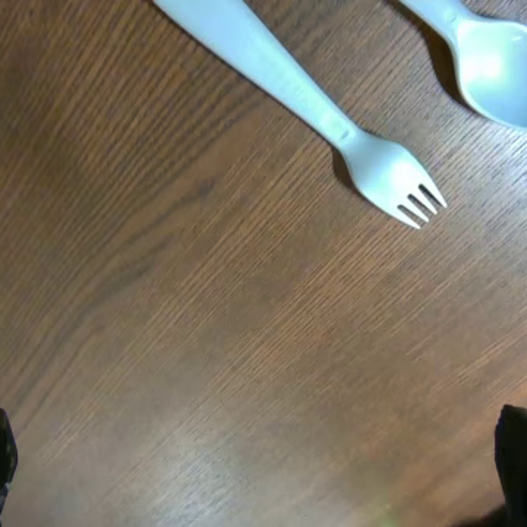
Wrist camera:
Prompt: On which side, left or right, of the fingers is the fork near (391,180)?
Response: right

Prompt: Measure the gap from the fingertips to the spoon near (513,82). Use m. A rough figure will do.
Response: around 0.18m

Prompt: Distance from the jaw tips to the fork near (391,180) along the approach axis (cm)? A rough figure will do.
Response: around 13cm

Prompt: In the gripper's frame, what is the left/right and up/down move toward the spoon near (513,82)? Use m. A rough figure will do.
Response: right: 0.11m, up: 0.06m

